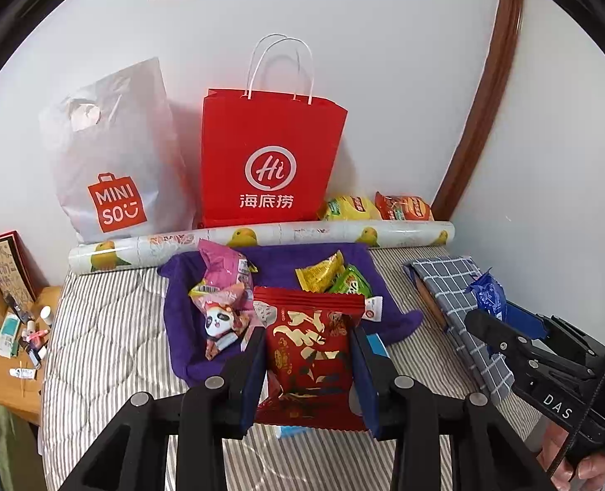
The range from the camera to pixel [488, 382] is 0.292 meters.
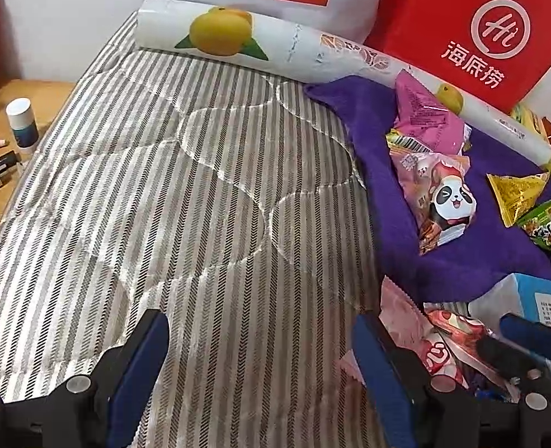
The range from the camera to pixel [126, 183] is 0.212 meters.
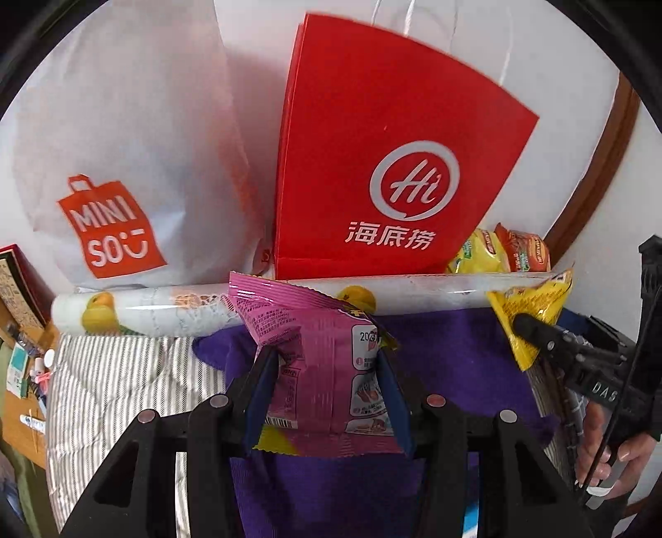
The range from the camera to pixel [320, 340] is 0.106 meters.
